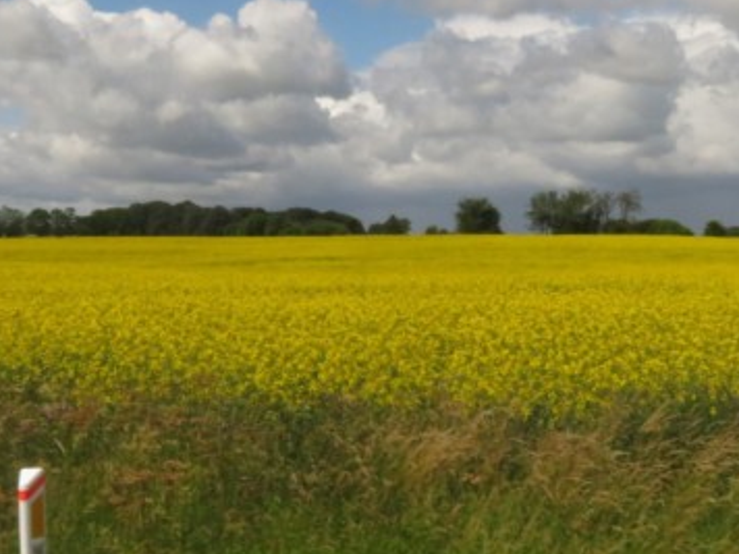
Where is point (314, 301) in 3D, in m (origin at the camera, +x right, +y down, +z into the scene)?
(-0.94, 0.43, 21.96)

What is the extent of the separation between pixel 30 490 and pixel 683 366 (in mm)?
9634

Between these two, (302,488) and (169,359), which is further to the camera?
(169,359)

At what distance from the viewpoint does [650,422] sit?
8754mm

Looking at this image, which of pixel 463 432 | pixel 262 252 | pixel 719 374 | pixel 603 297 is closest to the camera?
pixel 463 432

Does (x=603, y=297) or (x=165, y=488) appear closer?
(x=165, y=488)

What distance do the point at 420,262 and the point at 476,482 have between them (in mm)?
32162

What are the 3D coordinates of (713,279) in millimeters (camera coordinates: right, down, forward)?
(8051, 49, 29937)

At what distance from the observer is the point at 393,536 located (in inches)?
266

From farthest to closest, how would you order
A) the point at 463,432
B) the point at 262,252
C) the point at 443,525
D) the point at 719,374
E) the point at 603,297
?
the point at 262,252 → the point at 603,297 → the point at 719,374 → the point at 463,432 → the point at 443,525

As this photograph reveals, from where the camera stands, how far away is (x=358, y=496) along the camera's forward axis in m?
7.54

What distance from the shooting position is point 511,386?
1240cm

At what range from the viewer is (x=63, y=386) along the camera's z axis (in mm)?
12007

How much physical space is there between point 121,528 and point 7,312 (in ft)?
42.0

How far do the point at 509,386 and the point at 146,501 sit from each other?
5678 millimetres

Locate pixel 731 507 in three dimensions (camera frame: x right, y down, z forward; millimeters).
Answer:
(2040, 1297, 7240)

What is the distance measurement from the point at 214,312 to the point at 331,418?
10.1m

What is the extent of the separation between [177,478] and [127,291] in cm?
1865

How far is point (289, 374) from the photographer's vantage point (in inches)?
509

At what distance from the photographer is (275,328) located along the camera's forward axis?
16338mm

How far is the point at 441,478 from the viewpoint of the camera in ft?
25.4

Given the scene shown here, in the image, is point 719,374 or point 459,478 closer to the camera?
point 459,478

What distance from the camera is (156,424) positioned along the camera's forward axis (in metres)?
9.07
